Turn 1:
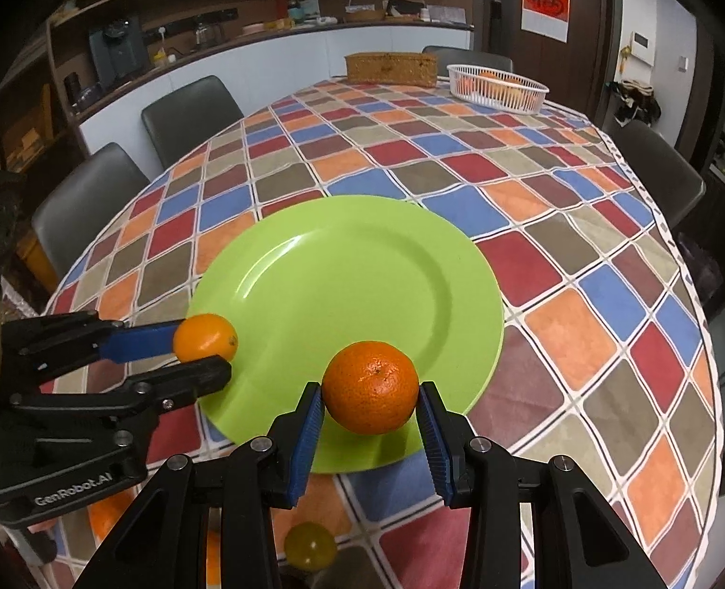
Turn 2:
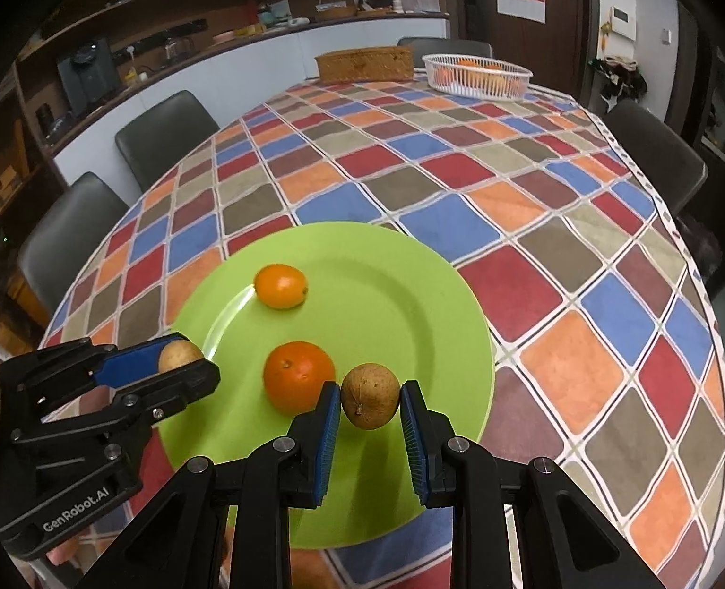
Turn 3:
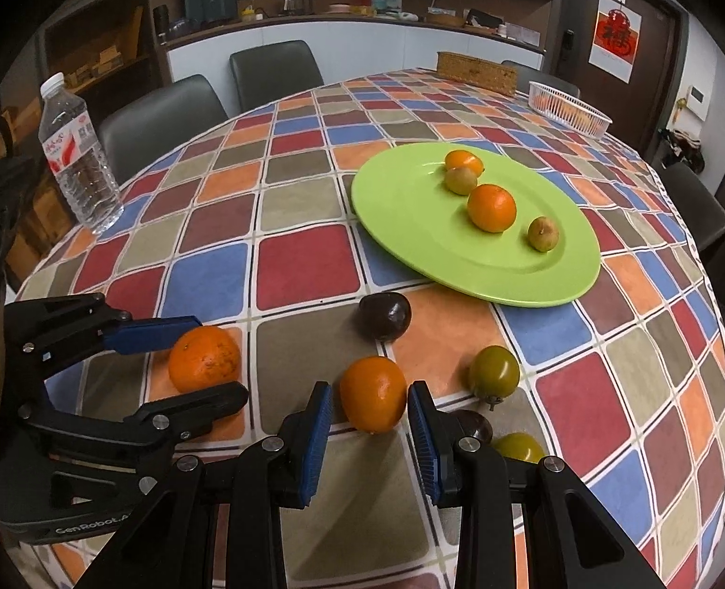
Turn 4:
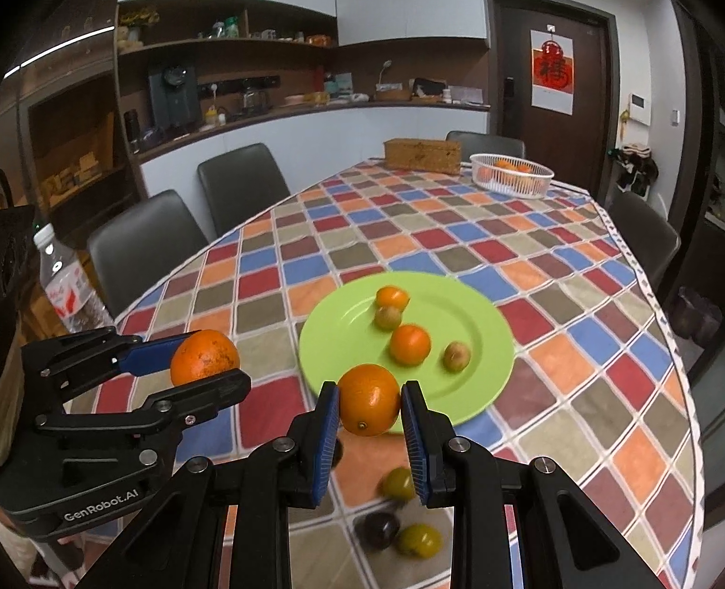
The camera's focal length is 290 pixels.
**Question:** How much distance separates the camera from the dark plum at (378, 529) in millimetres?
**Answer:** 145 millimeters

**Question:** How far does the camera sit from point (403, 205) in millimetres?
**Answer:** 634 millimeters

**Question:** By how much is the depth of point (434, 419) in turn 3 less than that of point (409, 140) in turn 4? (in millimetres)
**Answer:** 812 millimeters

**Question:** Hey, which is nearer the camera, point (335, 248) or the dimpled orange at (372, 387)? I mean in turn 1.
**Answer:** the dimpled orange at (372, 387)

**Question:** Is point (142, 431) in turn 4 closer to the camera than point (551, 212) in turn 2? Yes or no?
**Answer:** yes

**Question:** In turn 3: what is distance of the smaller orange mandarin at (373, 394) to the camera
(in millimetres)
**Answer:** 112 millimeters

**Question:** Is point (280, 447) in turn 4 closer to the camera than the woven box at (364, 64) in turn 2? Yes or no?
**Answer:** yes

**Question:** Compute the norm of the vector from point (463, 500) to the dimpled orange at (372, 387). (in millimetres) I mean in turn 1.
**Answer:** 54 millimeters

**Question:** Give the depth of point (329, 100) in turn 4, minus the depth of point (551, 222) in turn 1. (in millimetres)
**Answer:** 1628 millimeters

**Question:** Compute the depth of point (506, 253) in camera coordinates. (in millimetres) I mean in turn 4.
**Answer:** 443 millimeters

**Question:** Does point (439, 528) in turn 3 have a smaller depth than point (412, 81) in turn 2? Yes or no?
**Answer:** yes

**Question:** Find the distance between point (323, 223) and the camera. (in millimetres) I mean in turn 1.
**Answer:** 244 millimeters

